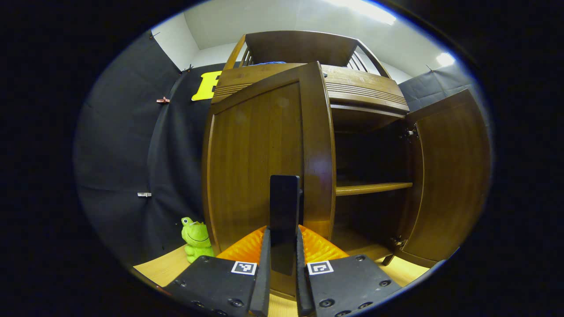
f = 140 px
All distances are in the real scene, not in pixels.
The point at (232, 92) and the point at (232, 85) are 1.1 inches apart.
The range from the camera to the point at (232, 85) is 12.5 inches.
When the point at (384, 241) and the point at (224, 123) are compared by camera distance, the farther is the point at (384, 241).
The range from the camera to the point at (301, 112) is 6.7 inches.
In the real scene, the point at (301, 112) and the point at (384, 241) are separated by 23.8 inches, point to point.
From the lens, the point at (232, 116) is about 9.8 inches away.
